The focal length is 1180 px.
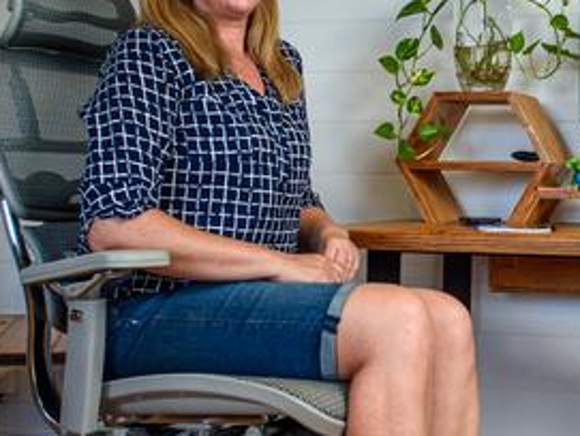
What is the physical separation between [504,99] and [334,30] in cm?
63

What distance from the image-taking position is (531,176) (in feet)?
9.27

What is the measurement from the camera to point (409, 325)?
1.65 m

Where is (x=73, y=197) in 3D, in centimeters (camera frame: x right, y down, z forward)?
(-37, -4, 210)

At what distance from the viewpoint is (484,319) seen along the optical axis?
303cm

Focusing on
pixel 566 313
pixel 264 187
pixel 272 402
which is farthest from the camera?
pixel 566 313

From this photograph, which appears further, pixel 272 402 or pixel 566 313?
pixel 566 313

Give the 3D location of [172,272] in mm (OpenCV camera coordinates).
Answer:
(-173, 81, 1781)

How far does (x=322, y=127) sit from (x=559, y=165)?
27.7 inches

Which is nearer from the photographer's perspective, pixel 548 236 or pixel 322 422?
pixel 322 422

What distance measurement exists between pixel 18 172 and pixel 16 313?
1.61 m

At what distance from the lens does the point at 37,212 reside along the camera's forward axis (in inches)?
78.8

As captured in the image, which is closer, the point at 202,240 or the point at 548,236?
the point at 202,240

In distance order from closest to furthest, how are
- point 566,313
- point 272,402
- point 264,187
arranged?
point 272,402, point 264,187, point 566,313

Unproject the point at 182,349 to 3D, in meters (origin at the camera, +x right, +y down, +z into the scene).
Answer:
(-0.15, 0.19, 1.73)

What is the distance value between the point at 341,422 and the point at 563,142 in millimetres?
1464

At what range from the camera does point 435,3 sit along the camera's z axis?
302 cm

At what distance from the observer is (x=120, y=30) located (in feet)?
7.33

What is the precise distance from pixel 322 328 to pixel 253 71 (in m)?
0.57

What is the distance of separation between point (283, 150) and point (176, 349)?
417 millimetres

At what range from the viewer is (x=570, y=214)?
9.56 ft

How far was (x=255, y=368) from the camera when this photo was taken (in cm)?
170

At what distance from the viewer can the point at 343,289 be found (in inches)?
67.8
